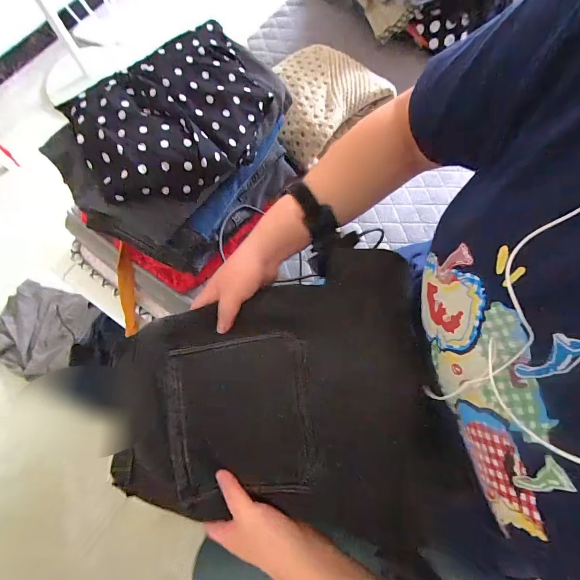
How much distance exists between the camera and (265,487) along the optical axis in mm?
346

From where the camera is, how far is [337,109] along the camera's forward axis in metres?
0.628

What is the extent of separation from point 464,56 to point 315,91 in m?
0.391

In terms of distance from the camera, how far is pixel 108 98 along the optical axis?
416 millimetres

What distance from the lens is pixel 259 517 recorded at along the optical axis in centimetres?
33.5

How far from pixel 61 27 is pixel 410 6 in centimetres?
128.6

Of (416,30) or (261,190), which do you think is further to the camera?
(416,30)

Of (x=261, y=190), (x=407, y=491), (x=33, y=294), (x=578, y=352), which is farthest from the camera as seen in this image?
(x=33, y=294)

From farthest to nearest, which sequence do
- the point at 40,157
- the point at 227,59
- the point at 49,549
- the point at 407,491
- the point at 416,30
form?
the point at 40,157
the point at 49,549
the point at 416,30
the point at 227,59
the point at 407,491

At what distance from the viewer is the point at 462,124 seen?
31.7cm

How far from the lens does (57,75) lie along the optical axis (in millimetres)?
1308

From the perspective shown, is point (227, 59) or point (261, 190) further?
point (261, 190)

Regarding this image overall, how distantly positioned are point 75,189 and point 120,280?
0.248 m

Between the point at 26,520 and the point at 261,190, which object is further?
the point at 26,520

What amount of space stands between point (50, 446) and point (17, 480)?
0.394 feet

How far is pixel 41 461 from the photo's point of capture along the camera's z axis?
1005 millimetres

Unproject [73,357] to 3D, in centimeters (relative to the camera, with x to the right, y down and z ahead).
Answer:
(-65.5, 20.3, 102.7)

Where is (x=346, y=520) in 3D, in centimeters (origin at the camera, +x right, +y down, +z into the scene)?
(5.4, 22.4, 33.0)

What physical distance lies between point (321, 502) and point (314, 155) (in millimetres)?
543

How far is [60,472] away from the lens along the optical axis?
1002 mm

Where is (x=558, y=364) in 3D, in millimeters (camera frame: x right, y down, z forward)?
(149, 41, 188)

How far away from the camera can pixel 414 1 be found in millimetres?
729

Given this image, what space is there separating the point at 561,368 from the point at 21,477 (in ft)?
4.370
